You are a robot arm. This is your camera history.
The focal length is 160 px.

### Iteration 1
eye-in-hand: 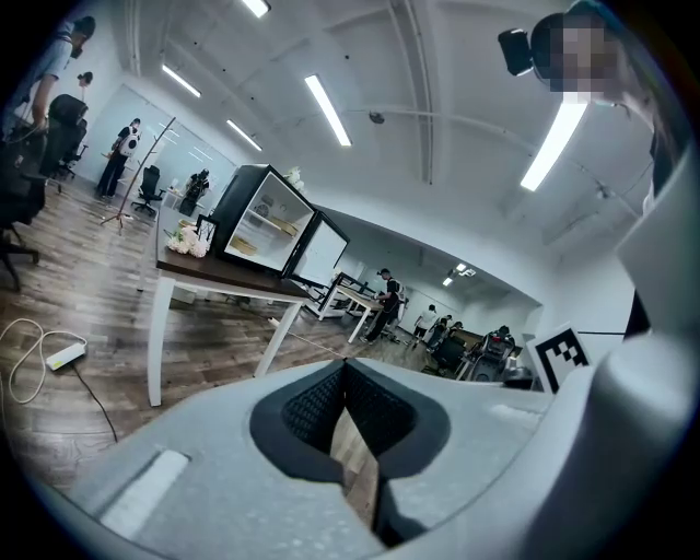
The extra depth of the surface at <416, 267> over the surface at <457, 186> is 11 feet.
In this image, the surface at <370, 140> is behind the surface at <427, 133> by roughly 2 feet.

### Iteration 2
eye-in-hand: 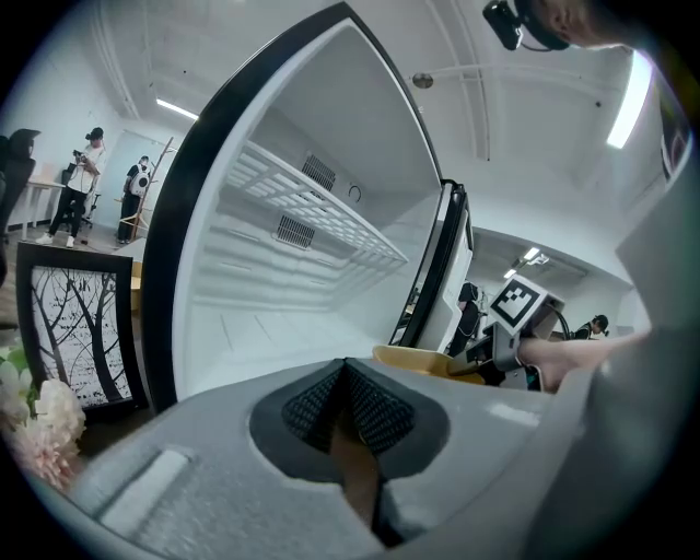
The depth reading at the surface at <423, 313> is 1 foot.
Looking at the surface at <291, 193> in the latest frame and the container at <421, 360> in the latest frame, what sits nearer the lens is the surface at <291, 193> in the latest frame.
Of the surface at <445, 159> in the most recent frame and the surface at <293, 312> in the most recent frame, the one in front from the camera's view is the surface at <293, 312> in the most recent frame.
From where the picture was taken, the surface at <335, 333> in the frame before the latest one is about 9 feet away.
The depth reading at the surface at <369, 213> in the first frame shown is 11 feet.
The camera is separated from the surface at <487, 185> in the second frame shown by 6 feet.
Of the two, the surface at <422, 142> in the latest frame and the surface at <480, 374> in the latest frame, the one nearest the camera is the surface at <480, 374> in the latest frame.
